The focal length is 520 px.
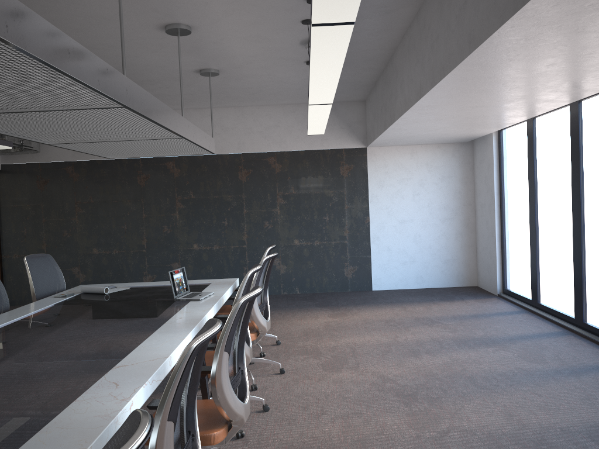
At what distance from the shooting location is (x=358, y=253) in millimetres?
9216

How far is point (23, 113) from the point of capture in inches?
140

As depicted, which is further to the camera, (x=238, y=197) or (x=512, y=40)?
(x=238, y=197)

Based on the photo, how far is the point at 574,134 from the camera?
586 centimetres

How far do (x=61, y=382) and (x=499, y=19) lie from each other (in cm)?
306

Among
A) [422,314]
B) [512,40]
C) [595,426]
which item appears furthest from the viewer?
[422,314]

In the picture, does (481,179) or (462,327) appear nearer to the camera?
(462,327)

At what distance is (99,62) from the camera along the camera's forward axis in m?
2.94

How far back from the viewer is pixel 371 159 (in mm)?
9139

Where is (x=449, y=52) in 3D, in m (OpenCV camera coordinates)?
(1.12, -1.29, 3.88)

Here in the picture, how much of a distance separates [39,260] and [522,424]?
5.15m

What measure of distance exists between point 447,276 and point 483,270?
0.64 metres

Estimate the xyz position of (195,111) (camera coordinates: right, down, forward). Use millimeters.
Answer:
(-1840, -1984, 9139)

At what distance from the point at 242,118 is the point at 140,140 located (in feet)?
13.4

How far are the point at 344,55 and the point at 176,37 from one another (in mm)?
2894

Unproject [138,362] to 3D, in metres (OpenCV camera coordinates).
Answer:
(-0.91, 0.78, 2.94)

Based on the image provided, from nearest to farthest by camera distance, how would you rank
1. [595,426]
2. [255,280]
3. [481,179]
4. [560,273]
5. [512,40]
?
[512,40]
[595,426]
[255,280]
[560,273]
[481,179]

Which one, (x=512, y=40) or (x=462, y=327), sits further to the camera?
(x=462, y=327)

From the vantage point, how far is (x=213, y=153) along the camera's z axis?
6604 millimetres

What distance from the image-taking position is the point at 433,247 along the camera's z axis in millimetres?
9196

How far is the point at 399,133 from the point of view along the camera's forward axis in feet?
24.1

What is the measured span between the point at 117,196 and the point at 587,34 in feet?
25.9

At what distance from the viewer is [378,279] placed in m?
9.23
